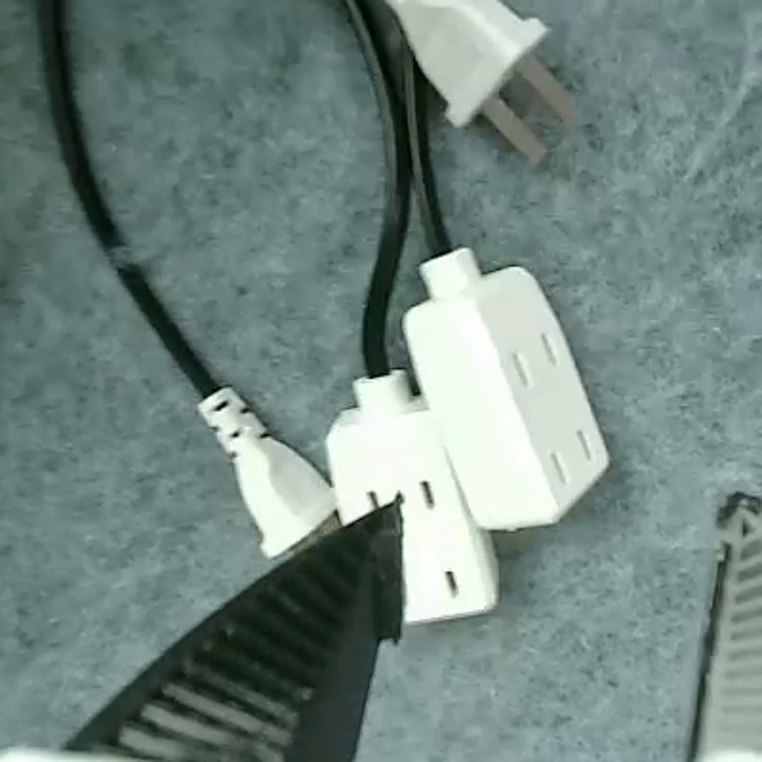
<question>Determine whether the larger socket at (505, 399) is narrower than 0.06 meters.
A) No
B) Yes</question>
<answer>B</answer>
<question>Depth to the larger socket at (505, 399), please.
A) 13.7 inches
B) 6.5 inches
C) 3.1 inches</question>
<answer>B</answer>
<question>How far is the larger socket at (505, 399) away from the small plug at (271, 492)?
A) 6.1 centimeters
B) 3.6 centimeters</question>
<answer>A</answer>
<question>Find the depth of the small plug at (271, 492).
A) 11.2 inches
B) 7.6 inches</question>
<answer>B</answer>
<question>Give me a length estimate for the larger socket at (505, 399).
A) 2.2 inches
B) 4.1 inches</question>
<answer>A</answer>
